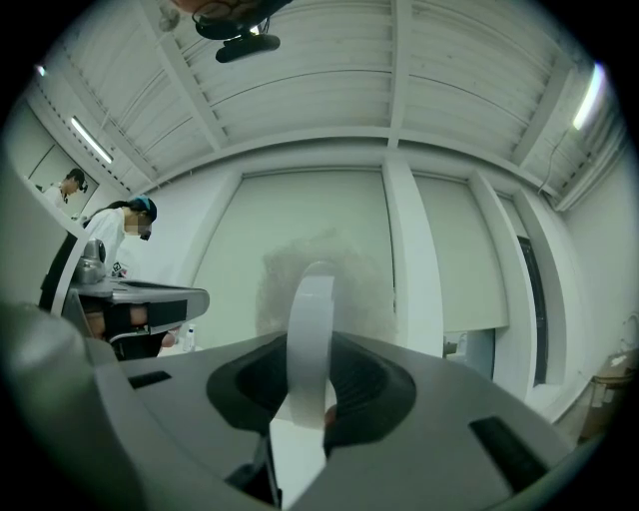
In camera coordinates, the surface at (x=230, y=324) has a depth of 866 mm.
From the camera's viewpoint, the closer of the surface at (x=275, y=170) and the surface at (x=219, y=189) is the surface at (x=219, y=189).
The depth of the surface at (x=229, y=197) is 1383 mm.
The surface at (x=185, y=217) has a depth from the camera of 1192 mm.
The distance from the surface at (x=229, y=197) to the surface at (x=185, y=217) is 496 mm.
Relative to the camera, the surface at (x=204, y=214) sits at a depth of 1147 mm.
